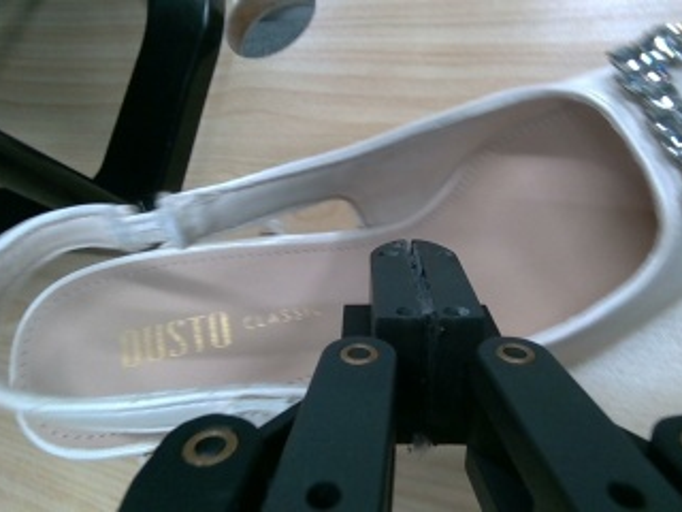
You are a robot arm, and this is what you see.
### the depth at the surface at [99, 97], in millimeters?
Approximately 258 millimeters.

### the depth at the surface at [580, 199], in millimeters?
Approximately 145 millimeters.

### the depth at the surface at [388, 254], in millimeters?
Approximately 113 millimeters.

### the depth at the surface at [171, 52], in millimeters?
Approximately 234 millimeters.

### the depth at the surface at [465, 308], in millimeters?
Approximately 81 millimeters.

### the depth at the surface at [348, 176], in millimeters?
Approximately 145 millimeters.

